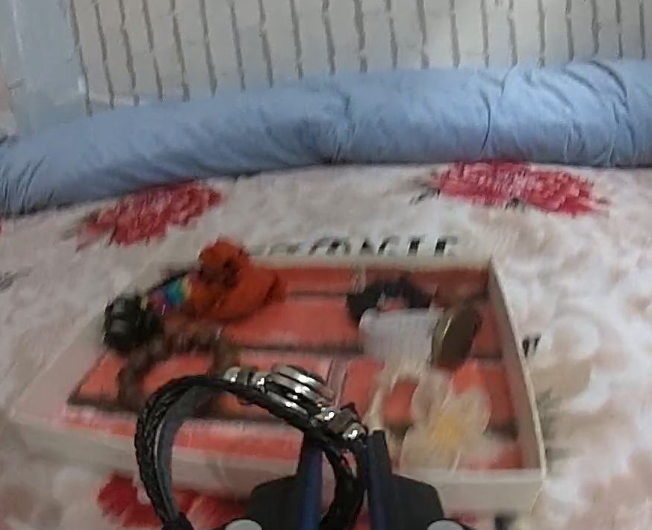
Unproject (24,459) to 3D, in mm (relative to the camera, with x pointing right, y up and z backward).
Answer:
(-221, -131, -258)

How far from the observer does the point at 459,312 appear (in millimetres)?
299

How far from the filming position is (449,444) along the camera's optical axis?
0.225 meters

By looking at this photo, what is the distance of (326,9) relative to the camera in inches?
42.32

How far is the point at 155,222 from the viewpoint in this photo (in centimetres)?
67.4

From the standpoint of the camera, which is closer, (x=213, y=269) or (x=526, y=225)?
(x=213, y=269)

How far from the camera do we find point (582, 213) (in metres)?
0.534

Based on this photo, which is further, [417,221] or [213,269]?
[417,221]

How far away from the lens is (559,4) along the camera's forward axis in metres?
0.984

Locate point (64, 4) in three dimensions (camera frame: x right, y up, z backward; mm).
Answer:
(-789, 820, -1072)

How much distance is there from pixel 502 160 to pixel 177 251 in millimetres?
560

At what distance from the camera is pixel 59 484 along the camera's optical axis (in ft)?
0.785

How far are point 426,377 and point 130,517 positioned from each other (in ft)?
0.629

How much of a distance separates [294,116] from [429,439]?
0.688 metres

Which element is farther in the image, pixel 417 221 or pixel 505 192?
pixel 505 192

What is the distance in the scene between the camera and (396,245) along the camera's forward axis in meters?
0.494

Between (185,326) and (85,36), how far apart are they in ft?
4.035
